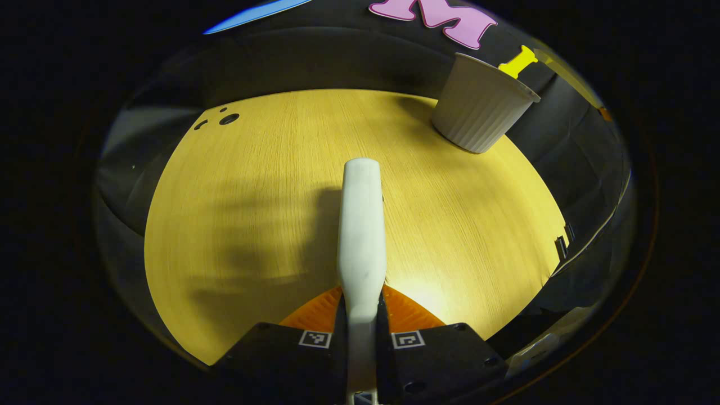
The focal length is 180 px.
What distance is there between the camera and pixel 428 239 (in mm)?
210

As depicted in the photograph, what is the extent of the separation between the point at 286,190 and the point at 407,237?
0.531 feet

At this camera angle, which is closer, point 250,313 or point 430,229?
point 250,313

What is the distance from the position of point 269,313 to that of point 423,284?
6.80 inches

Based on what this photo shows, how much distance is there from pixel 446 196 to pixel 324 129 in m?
0.23

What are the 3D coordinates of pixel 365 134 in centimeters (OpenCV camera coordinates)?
(0.9, -14.4, 29.0)

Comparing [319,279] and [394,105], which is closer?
[319,279]

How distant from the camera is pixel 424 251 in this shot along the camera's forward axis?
0.20 metres

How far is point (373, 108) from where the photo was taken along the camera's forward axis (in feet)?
1.13

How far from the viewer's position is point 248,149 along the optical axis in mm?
233

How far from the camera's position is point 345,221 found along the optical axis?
0.389 ft

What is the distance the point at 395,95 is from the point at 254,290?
0.56 metres

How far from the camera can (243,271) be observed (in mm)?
153

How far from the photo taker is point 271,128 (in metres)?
0.27

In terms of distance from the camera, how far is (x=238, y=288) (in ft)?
0.47

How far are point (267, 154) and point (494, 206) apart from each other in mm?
393

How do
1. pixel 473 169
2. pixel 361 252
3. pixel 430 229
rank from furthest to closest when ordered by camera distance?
pixel 473 169, pixel 430 229, pixel 361 252

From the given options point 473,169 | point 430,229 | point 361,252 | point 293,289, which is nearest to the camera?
point 361,252

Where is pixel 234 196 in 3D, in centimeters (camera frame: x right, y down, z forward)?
(-16.3, -1.5, 19.2)

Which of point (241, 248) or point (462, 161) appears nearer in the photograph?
point (241, 248)

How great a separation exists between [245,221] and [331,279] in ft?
0.41

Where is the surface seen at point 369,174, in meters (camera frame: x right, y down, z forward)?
(0.007, -0.029, 0.137)

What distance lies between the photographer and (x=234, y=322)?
12.1cm
